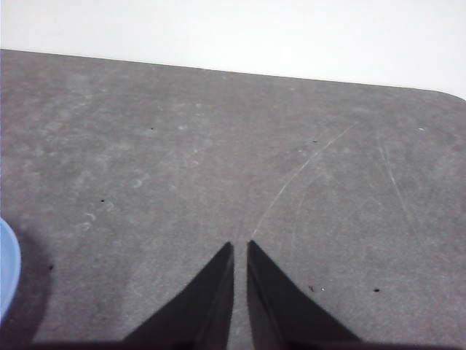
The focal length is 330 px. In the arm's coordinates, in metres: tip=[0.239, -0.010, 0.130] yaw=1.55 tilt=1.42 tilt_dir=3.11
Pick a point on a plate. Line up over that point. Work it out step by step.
Plate: at (6, 270)
Going straight down, the gripper lands: below the image
Offset right in the image ≈ -0.155 m
Offset up in the image ≈ 0.070 m
Image right, in the arm's axes = (cos(yaw), sin(yaw)) = (cos(1.55), sin(1.55)) = (0.021, 1.000)
Image up, in the arm's axes = (-sin(yaw), cos(yaw)) = (-1.000, 0.021)
Move = offset right × image right + offset up × image up = -0.155 × (0.021, 1.000) + 0.070 × (-1.000, 0.021) = (-0.073, -0.154) m
Goal = tip + move = (0.239, -0.010) + (-0.073, -0.154) = (0.166, -0.164) m
Distance to move = √((-0.073)² + (-0.154)²) = 0.170 m
Lined up before moving (within 0.02 m)? 0.170 ≥ 0.02, so no
